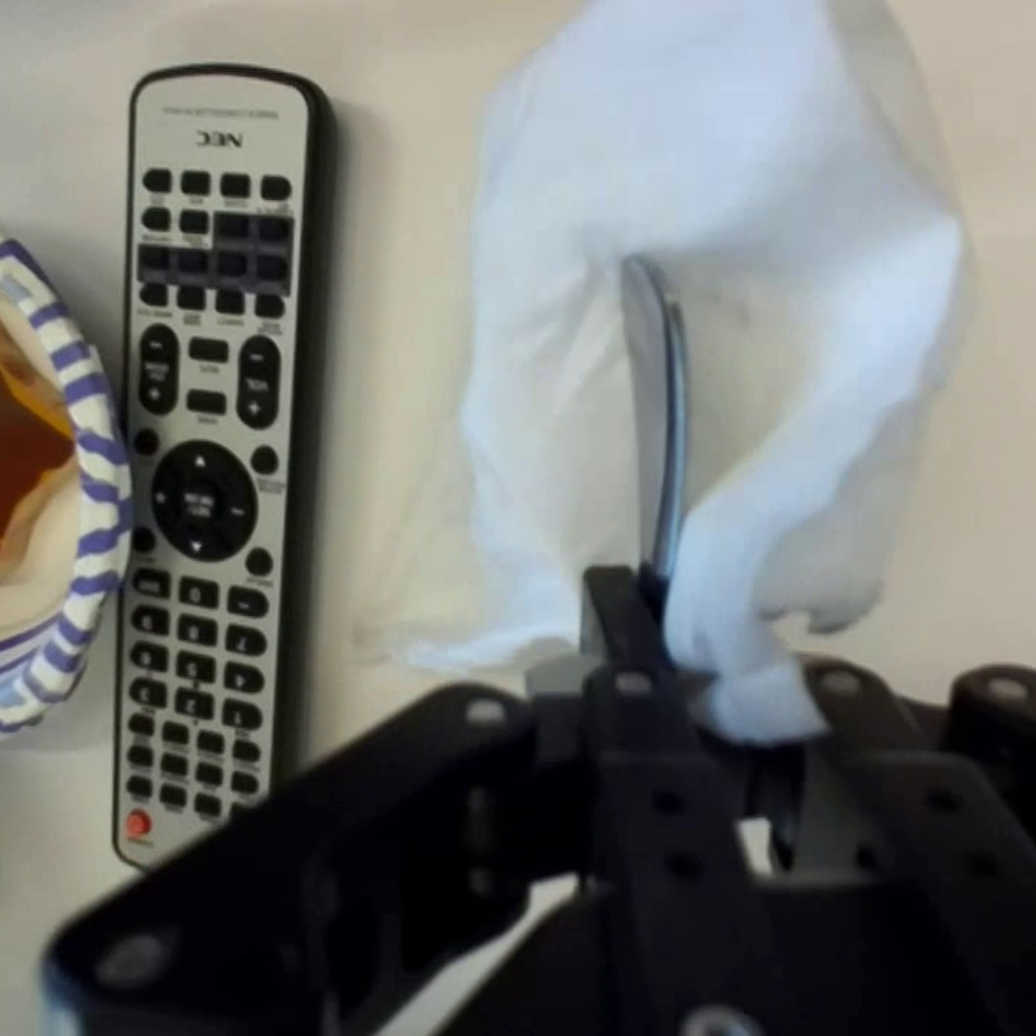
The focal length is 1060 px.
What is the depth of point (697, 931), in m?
0.077
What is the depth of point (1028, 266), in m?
0.207
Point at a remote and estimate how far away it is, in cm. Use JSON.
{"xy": [230, 124], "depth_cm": 23.5}
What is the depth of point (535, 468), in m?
0.167
